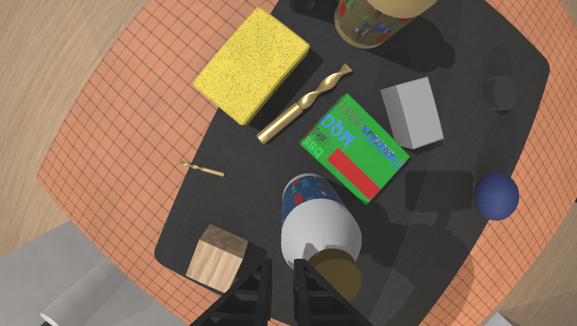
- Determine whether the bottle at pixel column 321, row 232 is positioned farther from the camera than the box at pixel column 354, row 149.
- no
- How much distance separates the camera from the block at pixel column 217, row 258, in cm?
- Approximately 27.8 cm.
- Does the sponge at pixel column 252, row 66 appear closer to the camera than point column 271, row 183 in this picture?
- yes
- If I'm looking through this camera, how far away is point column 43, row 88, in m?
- It's 1.114 m away.
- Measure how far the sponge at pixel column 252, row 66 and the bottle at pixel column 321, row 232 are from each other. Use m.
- Roughly 0.165 m.
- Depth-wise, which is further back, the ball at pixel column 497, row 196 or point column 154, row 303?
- Point column 154, row 303 is more distant.
